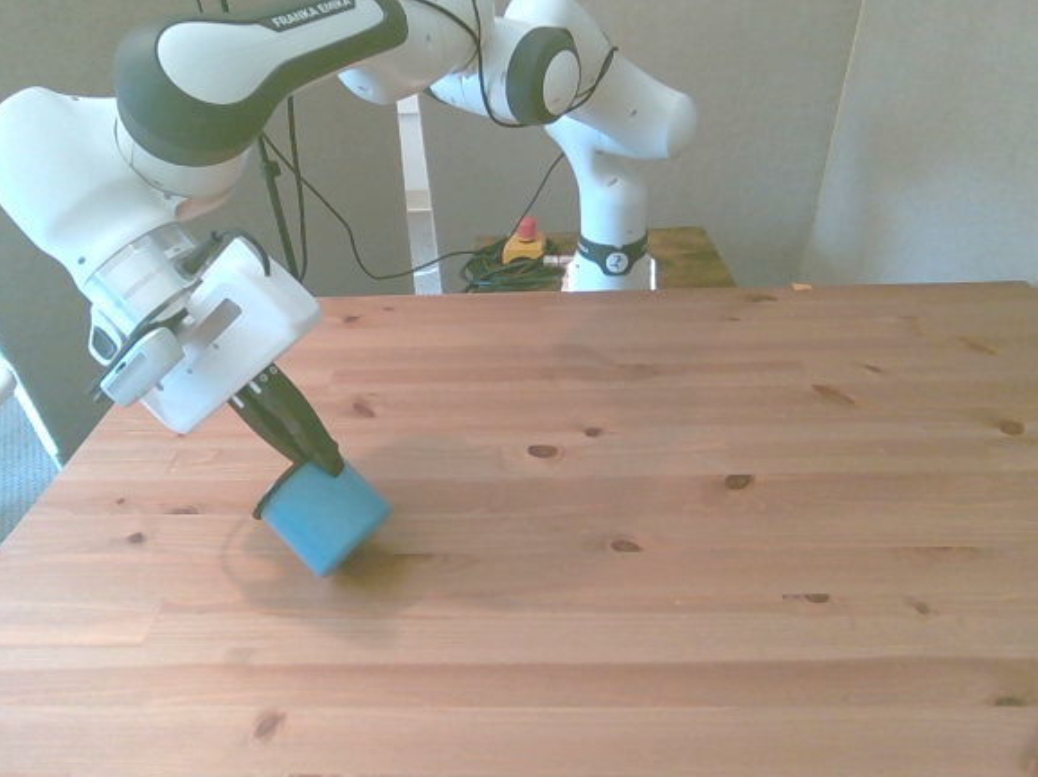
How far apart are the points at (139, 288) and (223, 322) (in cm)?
5.9
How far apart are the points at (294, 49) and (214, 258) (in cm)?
16.4
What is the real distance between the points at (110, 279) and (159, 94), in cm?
13.1
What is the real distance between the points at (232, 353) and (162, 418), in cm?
12.3
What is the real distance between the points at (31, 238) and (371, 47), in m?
0.296
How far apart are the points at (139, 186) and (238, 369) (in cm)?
15.2
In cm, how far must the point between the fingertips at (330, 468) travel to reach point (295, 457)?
2.8
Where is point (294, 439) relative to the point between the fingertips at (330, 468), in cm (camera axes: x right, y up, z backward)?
-2.3, 2.6, 2.0
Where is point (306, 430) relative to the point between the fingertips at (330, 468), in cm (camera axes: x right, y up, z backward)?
-1.3, 3.3, 2.0
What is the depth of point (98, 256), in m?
0.479
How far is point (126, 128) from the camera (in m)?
0.481
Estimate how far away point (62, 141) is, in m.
0.476
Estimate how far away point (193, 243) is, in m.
0.518
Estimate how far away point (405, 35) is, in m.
0.637
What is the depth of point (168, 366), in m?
0.547
